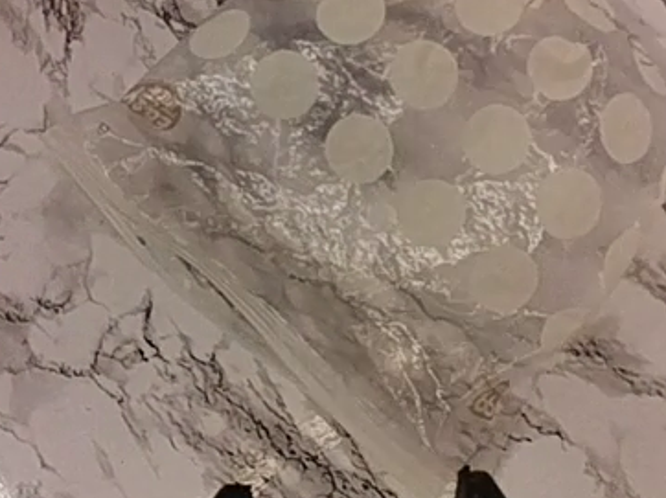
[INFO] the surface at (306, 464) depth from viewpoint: 276 millimetres.
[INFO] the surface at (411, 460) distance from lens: 280 millimetres.
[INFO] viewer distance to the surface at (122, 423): 276 millimetres.
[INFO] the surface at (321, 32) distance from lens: 256 millimetres.
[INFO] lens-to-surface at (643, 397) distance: 293 millimetres.
